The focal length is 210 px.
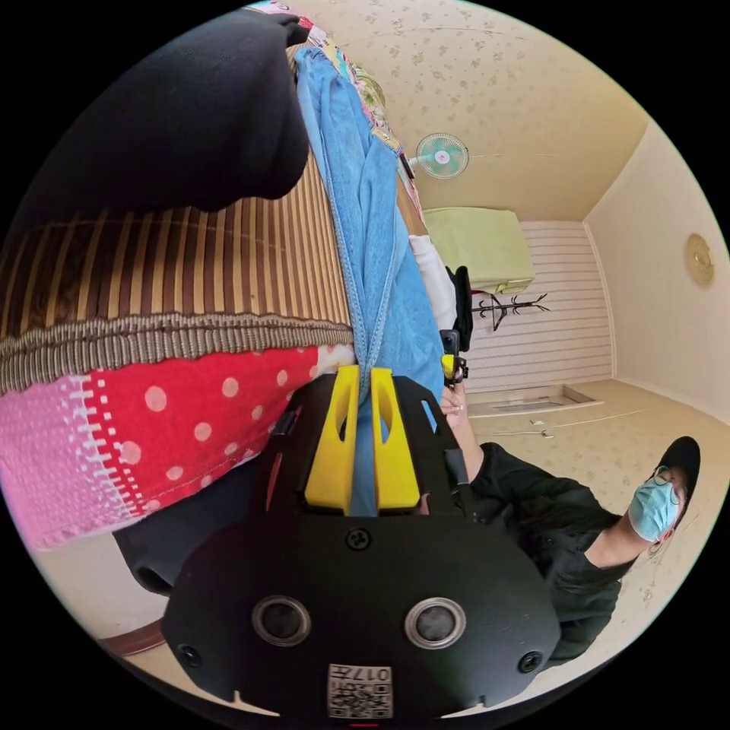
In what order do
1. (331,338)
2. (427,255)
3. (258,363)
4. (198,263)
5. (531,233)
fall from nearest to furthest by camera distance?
1. (198,263)
2. (258,363)
3. (331,338)
4. (427,255)
5. (531,233)

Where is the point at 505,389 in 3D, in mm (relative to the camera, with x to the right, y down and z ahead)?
(2115, 245, 2934)

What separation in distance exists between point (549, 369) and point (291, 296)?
369.9cm

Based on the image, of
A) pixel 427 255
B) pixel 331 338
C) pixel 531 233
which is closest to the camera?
pixel 331 338

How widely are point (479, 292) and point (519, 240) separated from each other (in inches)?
37.62

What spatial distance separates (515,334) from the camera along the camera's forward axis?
2716 millimetres

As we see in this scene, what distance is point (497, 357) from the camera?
2893 millimetres

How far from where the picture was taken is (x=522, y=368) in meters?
2.767

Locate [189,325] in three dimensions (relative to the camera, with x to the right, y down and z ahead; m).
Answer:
(-0.083, -0.023, 0.078)

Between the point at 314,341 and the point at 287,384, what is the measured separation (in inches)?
1.62

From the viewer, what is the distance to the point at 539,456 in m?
1.256

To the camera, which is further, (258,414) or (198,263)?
(258,414)

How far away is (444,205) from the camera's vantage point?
2162 mm

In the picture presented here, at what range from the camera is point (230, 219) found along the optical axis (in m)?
0.094

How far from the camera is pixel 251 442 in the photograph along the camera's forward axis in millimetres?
128

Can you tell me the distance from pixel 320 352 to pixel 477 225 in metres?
3.109

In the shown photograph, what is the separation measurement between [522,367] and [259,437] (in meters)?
3.558

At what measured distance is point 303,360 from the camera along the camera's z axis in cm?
15.3

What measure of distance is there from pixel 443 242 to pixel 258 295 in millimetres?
2899

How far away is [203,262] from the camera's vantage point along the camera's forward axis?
82 millimetres

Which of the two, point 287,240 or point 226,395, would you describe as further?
point 287,240

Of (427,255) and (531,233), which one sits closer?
(427,255)

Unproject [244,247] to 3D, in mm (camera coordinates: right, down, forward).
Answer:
(-76, -77, 105)
